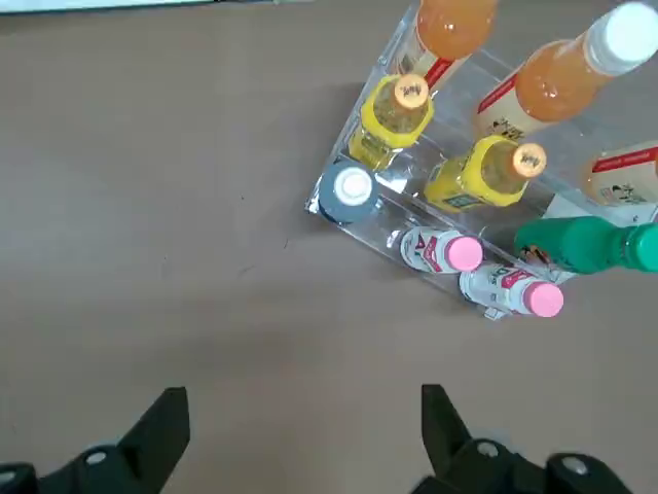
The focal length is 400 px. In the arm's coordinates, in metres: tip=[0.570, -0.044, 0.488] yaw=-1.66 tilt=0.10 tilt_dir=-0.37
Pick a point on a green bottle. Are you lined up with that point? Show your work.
Green bottle: at (576, 245)
Where the gripper would land: (317, 276)
Offset right in the image ≈ 0.281 m
Offset up in the image ≈ 0.051 m
Image right, in the arm's axes = (cos(yaw), sin(yaw)) = (cos(-1.66), sin(-1.66)) = (-0.089, -0.996)
Image up, in the arm's axes = (-sin(yaw), cos(yaw)) = (0.996, -0.089)
Move = offset right * image right + offset up * image up = 0.281 * (-0.089, -0.996) + 0.051 * (0.996, -0.089) = (0.026, -0.284) m
New position = tip + move = (0.570, -0.044) + (0.026, -0.284) = (0.596, -0.328) m
Distance to move = sqrt(0.026^2 + (-0.284)^2) = 0.285 m
Lined up (within 0.02 m)? 0.285 >= 0.02, so no
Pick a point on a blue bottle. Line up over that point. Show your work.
Blue bottle: at (348, 189)
Where the gripper would land: (317, 276)
Offset right in the image ≈ 0.033 m
Offset up in the image ≈ 0.109 m
Image right, in the arm's axes = (cos(yaw), sin(yaw)) = (cos(-1.66), sin(-1.66)) = (-0.089, -0.996)
Image up, in the arm's axes = (-sin(yaw), cos(yaw)) = (0.996, -0.089)
Move = offset right * image right + offset up * image up = 0.033 * (-0.089, -0.996) + 0.109 * (0.996, -0.089) = (0.106, -0.043) m
New position = tip + move = (0.570, -0.044) + (0.106, -0.043) = (0.676, -0.087) m
Distance to move = sqrt(0.106^2 + (-0.043)^2) = 0.114 m
Already lined up (within 0.02 m)? 0.114 >= 0.02, so no
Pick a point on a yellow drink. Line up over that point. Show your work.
Yellow drink: at (396, 118)
Where the gripper would land: (317, 276)
Offset right in the image ≈ 0.072 m
Offset up in the image ≈ 0.164 m
Image right, in the arm's axes = (cos(yaw), sin(yaw)) = (cos(-1.66), sin(-1.66)) = (-0.089, -0.996)
Image up, in the arm's axes = (-sin(yaw), cos(yaw)) = (0.996, -0.089)
Move = offset right * image right + offset up * image up = 0.072 * (-0.089, -0.996) + 0.164 * (0.996, -0.089) = (0.157, -0.086) m
New position = tip + move = (0.570, -0.044) + (0.157, -0.086) = (0.727, -0.130) m
Distance to move = sqrt(0.157^2 + (-0.086)^2) = 0.179 m
Already lined up (within 0.02 m)? 0.179 >= 0.02, so no
